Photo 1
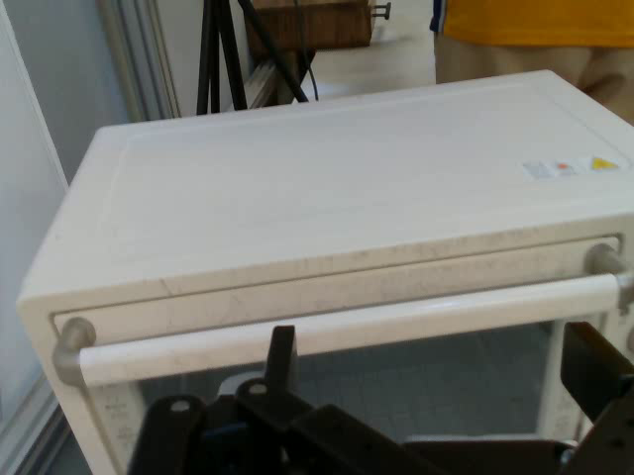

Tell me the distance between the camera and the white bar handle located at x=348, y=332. 38.0 cm.
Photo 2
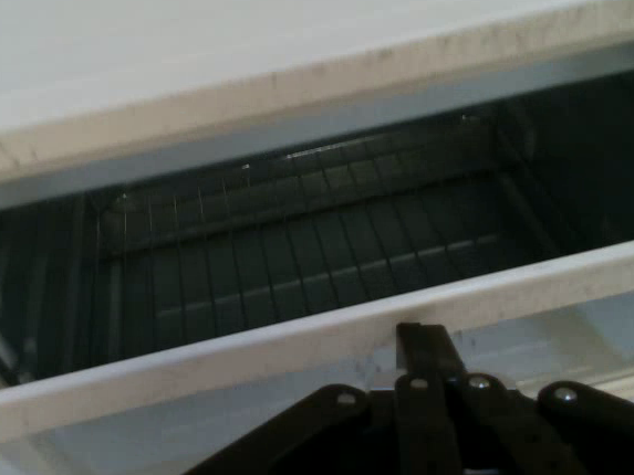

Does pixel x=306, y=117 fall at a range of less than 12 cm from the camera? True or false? False.
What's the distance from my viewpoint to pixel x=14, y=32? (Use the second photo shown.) 28.8 cm.
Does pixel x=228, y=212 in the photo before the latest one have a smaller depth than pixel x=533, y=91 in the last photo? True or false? False.
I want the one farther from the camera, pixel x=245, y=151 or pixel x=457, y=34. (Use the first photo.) Pixel x=457, y=34.
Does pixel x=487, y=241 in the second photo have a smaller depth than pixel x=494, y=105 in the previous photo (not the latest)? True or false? True.
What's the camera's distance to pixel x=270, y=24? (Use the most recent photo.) 26.0 cm.
